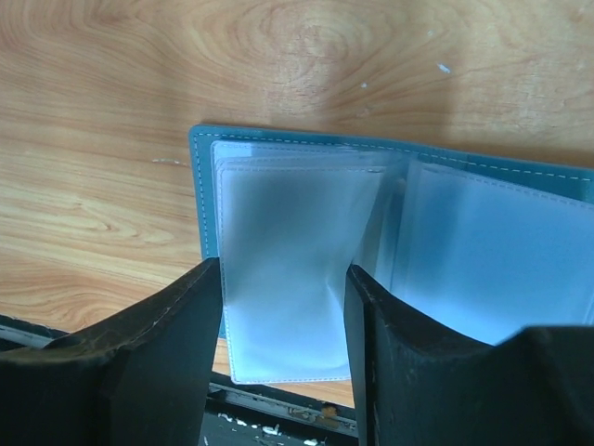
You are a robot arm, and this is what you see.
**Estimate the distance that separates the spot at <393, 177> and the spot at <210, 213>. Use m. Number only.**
0.075

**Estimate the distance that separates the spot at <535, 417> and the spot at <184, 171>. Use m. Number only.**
0.153

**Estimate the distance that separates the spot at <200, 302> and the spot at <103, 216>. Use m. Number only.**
0.104

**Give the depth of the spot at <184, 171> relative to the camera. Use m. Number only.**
0.166

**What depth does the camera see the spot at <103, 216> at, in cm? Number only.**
18.9

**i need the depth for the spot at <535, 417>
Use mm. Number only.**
33

